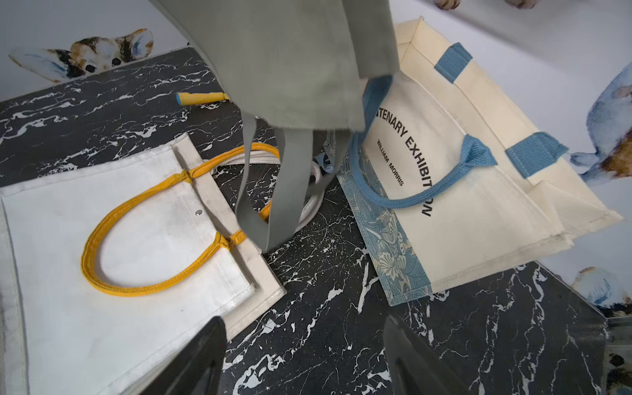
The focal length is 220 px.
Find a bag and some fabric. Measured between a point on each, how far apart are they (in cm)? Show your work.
Bag: at (468, 199), depth ≈ 22.5 cm
Fabric: at (538, 151), depth ≈ 23.4 cm
Gap across the image ≈ 9.4 cm
Depth gap = 23.4 - 22.5 = 0.9 cm
Total distance = √(gap across the image² + depth gap²) = √(9.4² + 0.9²) = 9.4 cm
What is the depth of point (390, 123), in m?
0.314
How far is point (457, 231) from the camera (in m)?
0.241
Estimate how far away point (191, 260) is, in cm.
32.1
